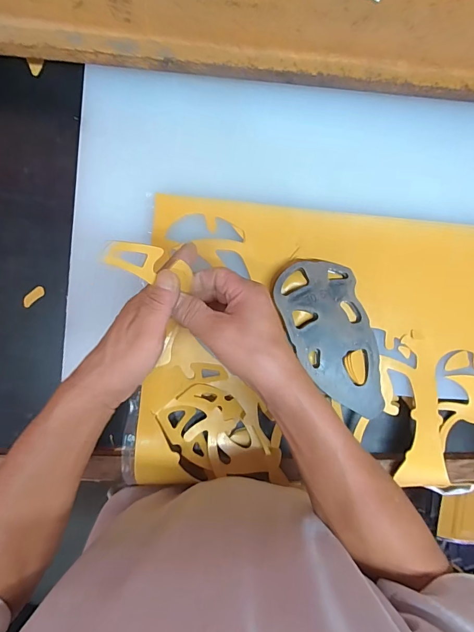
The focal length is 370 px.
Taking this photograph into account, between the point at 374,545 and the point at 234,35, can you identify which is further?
the point at 234,35

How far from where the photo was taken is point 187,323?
0.328m

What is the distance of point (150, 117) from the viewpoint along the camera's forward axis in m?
0.581

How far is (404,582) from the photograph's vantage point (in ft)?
0.973

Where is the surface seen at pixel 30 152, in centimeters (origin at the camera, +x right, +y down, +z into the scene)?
(-28.8, -22.9, 51.1)

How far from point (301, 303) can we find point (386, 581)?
304 mm

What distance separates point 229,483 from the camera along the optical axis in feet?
1.470

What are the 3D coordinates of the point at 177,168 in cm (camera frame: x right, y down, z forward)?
(-10.3, -25.6, 63.4)

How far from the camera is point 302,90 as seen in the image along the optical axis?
2.190ft

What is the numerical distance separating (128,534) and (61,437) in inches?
5.39

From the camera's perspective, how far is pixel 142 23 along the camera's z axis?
0.424 m

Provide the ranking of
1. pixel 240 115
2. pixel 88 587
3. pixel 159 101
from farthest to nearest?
pixel 240 115, pixel 159 101, pixel 88 587

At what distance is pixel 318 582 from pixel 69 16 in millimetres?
606

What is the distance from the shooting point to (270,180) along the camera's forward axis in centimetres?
73.1

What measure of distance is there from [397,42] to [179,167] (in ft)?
1.181

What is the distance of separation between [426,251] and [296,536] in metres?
0.439

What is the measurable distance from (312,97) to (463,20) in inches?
11.58

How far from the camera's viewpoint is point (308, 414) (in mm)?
312

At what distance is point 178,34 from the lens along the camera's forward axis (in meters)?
0.430

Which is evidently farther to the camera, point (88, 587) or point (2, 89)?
point (2, 89)

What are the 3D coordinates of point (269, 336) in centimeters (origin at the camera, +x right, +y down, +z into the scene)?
(2.9, 1.8, 32.0)

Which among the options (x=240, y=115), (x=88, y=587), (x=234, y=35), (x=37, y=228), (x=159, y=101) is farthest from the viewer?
(x=240, y=115)
